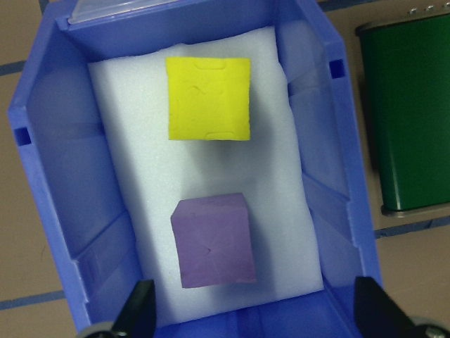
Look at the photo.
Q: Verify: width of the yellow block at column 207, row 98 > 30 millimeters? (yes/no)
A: Yes.
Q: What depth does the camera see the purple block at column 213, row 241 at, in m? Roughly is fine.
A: Roughly 0.25 meters.
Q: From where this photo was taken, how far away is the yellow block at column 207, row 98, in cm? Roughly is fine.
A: Roughly 24 centimeters.
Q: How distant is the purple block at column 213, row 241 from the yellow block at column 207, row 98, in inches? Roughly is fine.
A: Roughly 4 inches.
